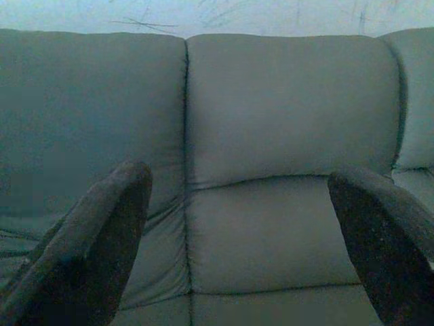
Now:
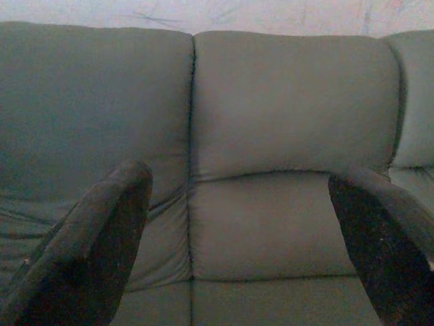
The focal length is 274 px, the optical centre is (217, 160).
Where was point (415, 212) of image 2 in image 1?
on the gripper
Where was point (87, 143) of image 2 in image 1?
[77, 154]
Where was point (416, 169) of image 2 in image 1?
[420, 170]
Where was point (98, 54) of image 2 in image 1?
[87, 61]
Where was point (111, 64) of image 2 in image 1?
[100, 70]
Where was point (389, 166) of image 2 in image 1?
[392, 168]
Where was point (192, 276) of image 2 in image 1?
[191, 290]
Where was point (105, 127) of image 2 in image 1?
[95, 136]
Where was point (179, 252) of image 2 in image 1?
[177, 264]
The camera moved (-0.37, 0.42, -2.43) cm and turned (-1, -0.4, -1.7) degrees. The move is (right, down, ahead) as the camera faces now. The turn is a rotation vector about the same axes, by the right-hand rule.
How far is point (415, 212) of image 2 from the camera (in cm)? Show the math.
Same point in image 1: it moves with the camera, so can't triangulate
Depth by eye ~ 6.8 cm
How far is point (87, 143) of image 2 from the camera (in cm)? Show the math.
Same point in image 1: (77, 154)
Lens distortion: small
Without the rotation = (77, 154) rotated by (1, 0.4, 1.7) degrees = (80, 145)
Parallax in x = 80 - 87 = -7 px, too small to triangulate
Depth by eye ~ 54.1 cm
